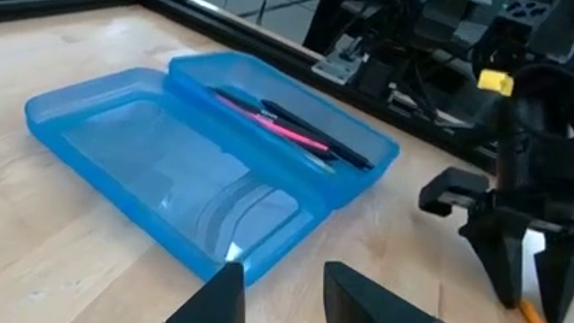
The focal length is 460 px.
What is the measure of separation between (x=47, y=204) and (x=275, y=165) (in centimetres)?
18.4

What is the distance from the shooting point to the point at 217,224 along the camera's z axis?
0.316m

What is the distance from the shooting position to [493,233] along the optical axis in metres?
0.386

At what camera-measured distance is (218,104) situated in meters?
0.398

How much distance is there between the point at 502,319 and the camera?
14.09 inches

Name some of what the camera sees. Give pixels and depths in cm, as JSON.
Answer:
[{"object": "translucent blue plastic supply box", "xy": [163, 170], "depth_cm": 34.3}]

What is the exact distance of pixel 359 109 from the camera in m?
0.648

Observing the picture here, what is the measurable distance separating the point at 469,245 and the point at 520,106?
5.11 inches

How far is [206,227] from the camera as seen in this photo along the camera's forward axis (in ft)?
1.010

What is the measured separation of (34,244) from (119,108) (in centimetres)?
17.4

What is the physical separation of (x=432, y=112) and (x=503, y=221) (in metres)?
0.307

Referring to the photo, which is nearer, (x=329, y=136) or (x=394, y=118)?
(x=329, y=136)

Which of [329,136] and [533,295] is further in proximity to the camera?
[329,136]

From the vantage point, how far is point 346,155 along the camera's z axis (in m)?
0.474

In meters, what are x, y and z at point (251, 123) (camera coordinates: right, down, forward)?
(-0.031, -0.031, 0.388)

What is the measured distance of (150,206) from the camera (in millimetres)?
304

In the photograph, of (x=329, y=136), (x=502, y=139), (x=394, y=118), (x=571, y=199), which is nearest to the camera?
(x=571, y=199)

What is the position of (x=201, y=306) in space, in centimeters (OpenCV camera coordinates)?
(-1.5, 2.6, 7.9)
